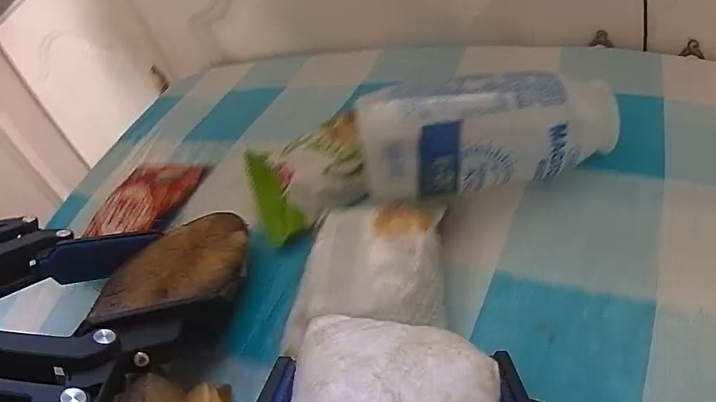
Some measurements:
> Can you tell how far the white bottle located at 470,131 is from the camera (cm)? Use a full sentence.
From where the picture was taken, the white bottle located at 470,131 is about 14.8 centimeters away.
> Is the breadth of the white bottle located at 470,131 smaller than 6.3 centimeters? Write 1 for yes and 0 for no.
1
